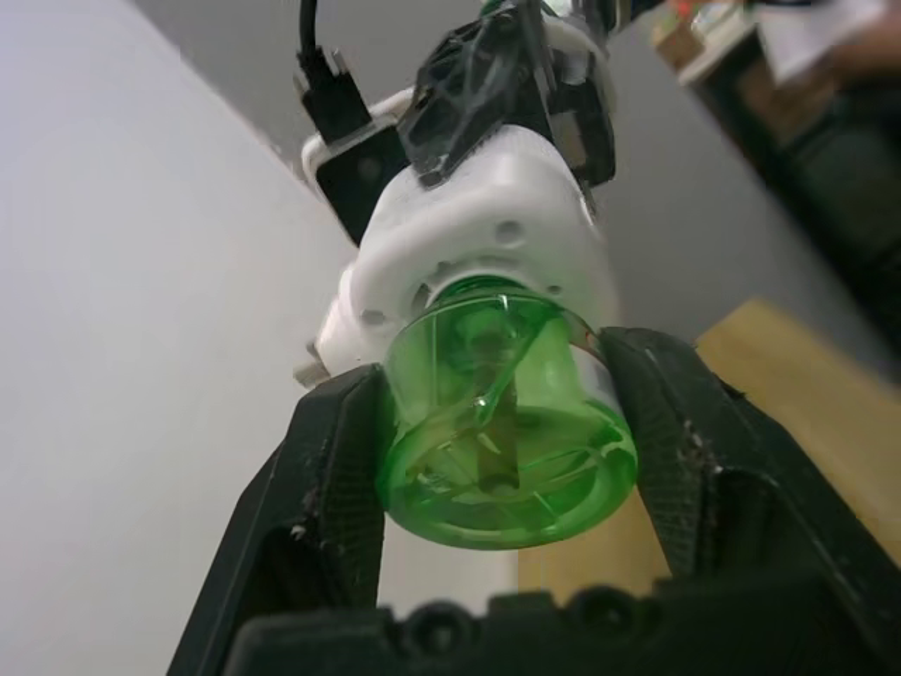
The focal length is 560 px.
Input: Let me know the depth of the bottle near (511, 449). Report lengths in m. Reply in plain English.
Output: From where the picture was taken, the bottle near (511, 449) is about 0.085 m away.
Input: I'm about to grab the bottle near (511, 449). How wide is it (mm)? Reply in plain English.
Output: The span of the bottle near (511, 449) from edge to edge is 37 mm.
